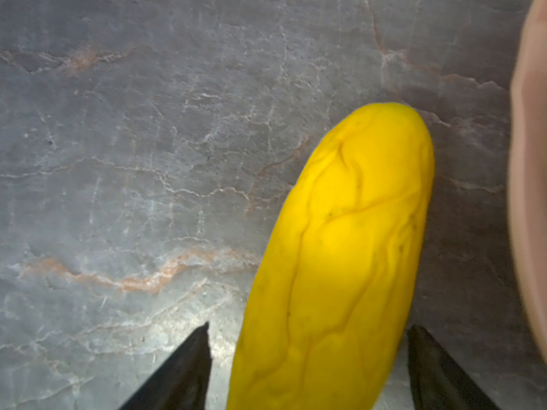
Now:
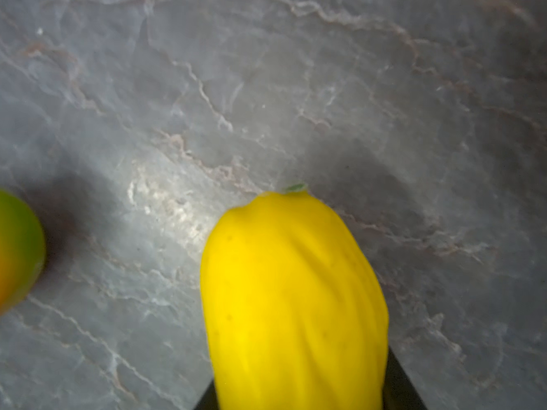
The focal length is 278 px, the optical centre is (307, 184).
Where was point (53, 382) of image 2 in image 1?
out of view
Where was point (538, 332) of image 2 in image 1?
out of view
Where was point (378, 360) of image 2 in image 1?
moved
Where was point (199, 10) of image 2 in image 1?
[115, 380]
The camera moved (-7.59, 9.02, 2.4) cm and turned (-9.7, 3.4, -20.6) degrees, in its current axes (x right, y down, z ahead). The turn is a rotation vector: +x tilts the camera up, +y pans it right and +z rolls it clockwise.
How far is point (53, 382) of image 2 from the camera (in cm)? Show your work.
Match in image 1: out of view, so can't triangulate
Depth by eye ~ 12.2 cm
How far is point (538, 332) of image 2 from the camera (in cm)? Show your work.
Match in image 1: out of view, so can't triangulate
Depth by eye ~ 11.1 cm
